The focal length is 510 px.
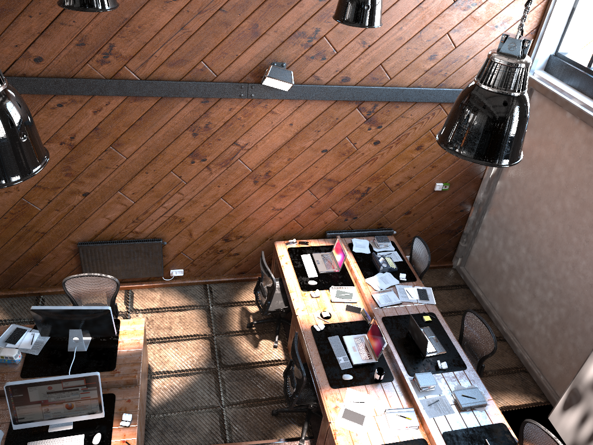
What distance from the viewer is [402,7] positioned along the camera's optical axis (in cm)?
554

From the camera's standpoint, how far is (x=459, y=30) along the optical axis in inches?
230

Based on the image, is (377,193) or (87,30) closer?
(87,30)

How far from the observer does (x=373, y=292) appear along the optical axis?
20.7ft

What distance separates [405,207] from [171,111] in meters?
3.46

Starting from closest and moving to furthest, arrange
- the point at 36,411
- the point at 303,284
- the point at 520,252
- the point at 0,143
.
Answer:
the point at 0,143 → the point at 36,411 → the point at 303,284 → the point at 520,252

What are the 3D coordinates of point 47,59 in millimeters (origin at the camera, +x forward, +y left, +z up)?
(5054, 2448, 1604)

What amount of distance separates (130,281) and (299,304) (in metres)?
2.44

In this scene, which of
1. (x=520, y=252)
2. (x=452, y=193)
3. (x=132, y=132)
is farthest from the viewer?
(x=452, y=193)

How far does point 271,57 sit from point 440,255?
13.7 ft

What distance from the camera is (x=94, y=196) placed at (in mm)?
6044

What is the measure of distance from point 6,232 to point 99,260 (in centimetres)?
109

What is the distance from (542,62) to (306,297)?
407cm

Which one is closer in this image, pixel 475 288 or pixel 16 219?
pixel 16 219

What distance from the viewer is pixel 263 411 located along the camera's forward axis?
5.63 m

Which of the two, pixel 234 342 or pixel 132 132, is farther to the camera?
pixel 234 342

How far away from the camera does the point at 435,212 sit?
24.3 feet

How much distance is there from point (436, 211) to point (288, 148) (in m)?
2.52

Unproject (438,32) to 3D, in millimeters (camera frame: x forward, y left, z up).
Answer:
(5791, -1597, 2145)

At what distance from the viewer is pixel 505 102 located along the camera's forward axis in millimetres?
2396

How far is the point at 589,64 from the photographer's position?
5.84 m

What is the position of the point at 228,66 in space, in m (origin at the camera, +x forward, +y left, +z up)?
(5.50, 0.73, 1.66)

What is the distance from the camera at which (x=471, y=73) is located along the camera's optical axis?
244 inches
